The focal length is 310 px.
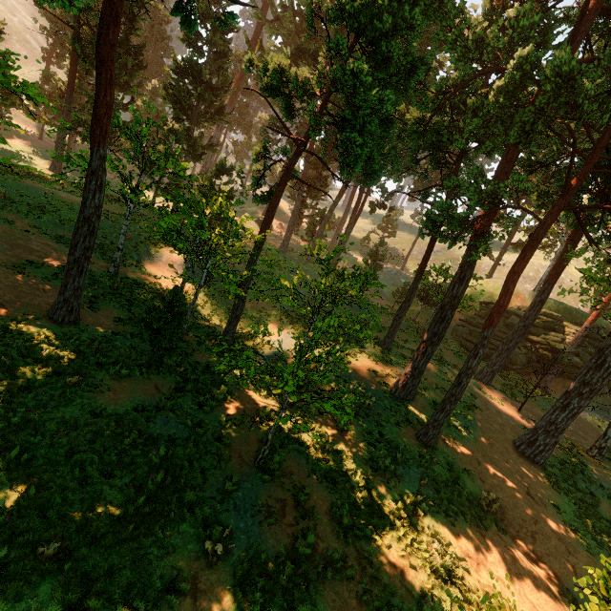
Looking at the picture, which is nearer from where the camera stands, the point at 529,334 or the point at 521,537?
the point at 521,537

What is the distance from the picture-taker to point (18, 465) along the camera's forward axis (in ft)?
24.1

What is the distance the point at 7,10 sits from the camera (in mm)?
64062

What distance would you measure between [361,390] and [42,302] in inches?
624

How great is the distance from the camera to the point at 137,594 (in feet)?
19.8

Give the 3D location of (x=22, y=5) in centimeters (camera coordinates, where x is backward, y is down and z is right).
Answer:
(-7000, -6880, -6486)

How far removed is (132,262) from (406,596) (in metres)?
23.8

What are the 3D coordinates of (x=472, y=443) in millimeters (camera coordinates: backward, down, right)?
(-15188, 6858, 8282)

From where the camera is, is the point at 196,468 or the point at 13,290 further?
the point at 13,290

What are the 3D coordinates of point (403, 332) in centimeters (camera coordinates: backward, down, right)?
(-2723, 243, 872)

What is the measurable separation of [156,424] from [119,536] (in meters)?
3.53

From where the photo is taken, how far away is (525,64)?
34.1 ft

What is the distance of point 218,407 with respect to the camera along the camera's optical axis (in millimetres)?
11914

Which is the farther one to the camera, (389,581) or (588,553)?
(588,553)

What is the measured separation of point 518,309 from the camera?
32.8 metres

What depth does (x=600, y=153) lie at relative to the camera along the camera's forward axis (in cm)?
1138

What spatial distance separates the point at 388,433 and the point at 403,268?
41.1 meters

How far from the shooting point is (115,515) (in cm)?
721

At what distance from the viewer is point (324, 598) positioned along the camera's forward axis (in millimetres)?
7141

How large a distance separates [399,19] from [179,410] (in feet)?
56.5

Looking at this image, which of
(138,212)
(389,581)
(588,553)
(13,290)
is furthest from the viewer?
(138,212)

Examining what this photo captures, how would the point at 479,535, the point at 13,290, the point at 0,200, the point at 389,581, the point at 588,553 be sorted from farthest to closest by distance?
the point at 0,200, the point at 13,290, the point at 588,553, the point at 479,535, the point at 389,581

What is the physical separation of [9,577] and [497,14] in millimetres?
29193
